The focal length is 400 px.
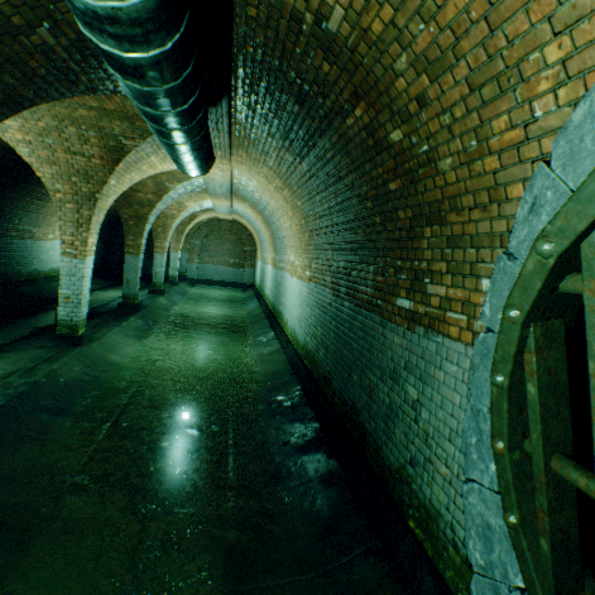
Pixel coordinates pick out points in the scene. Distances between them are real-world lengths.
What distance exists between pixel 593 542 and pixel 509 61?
7.37ft

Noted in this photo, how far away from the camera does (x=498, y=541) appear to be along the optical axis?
192cm

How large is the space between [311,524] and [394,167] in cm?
350

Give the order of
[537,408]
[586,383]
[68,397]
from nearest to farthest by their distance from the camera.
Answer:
[537,408], [586,383], [68,397]

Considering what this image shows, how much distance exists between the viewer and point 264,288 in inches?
761

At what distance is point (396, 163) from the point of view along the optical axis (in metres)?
3.47

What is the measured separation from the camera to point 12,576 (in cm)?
347

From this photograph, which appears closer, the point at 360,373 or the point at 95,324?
the point at 360,373

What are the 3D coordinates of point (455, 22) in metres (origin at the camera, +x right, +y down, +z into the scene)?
(0.84, -1.46, 2.04)

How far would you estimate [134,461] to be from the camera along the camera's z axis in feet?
17.7

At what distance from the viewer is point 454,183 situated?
108 inches

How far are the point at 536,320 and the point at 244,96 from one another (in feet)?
15.9

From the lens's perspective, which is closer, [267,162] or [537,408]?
[537,408]

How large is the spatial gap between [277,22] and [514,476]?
3600 mm

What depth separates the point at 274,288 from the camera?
49.3 feet

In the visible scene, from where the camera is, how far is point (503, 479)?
174cm

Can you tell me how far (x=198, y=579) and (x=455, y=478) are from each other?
2395 mm

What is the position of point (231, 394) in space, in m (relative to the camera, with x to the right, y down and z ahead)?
(-1.21, 1.81, 7.76)

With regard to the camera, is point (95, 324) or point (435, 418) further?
point (95, 324)

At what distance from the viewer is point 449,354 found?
9.72ft

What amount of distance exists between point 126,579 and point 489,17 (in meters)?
4.70

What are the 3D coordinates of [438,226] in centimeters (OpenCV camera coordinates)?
(110, -55, 306)

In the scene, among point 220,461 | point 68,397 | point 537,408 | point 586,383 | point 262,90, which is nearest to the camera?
point 537,408
